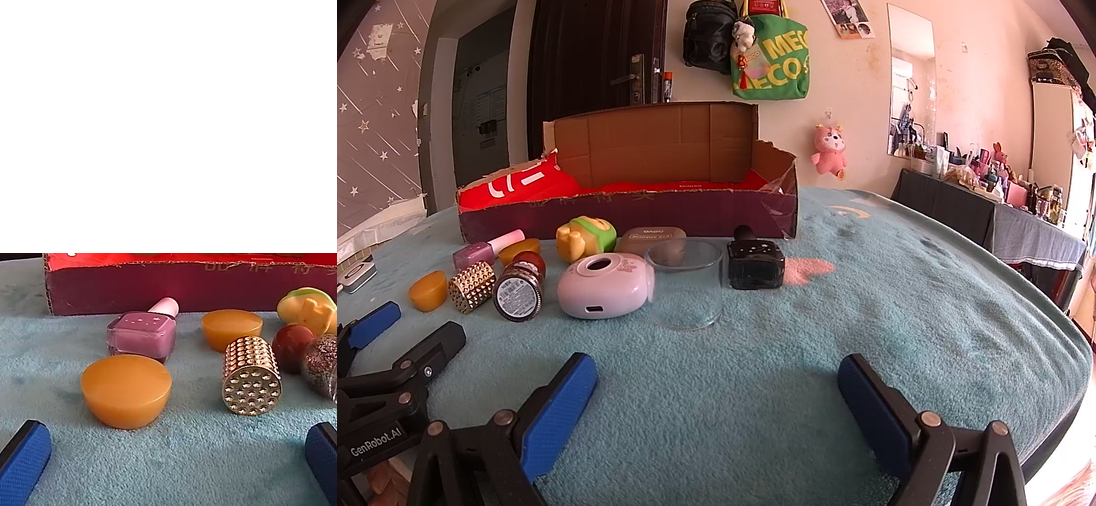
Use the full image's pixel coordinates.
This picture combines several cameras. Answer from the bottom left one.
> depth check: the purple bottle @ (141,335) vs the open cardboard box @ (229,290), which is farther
The open cardboard box lies farther out.
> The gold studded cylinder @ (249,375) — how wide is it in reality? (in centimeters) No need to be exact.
Looks like 2 cm.
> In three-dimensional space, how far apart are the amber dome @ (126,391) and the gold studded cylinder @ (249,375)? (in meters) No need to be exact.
Just about 0.05 m.
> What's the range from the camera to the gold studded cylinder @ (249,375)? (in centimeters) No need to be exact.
Its depth is about 12 cm.
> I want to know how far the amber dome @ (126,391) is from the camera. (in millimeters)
Its depth is about 116 mm.
